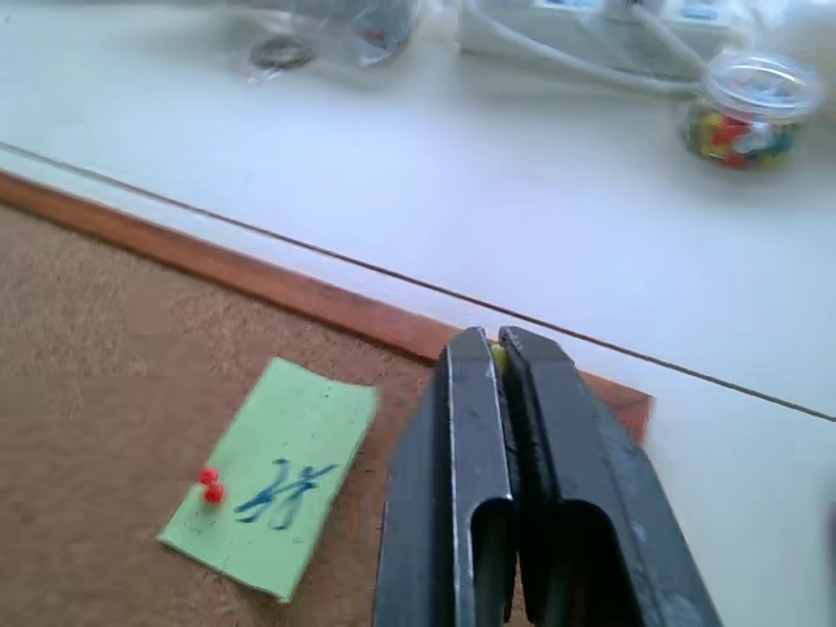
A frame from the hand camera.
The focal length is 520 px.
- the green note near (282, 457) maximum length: 7.2 centimeters
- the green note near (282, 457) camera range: 17.8 centimeters
